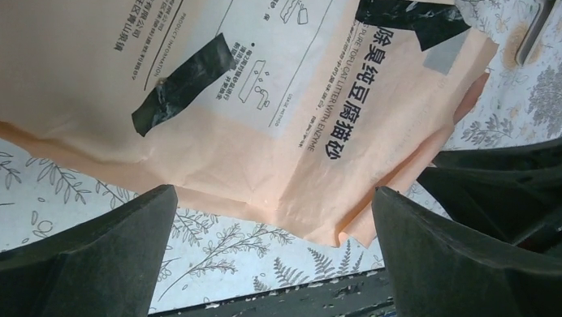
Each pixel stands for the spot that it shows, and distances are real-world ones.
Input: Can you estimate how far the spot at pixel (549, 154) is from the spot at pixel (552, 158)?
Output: Approximately 0.4 cm.
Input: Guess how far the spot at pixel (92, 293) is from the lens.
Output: 8.6 cm or so.
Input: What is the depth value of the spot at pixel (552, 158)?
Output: Somewhere near 24.1 cm.
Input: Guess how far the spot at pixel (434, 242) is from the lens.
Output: Roughly 9.3 cm.
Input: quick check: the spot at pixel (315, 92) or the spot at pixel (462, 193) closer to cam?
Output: The spot at pixel (315, 92) is nearer the lens.
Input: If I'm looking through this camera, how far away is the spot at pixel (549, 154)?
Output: I'd estimate 24.3 cm.
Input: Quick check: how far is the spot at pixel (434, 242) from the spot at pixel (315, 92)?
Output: I get 13.7 cm.
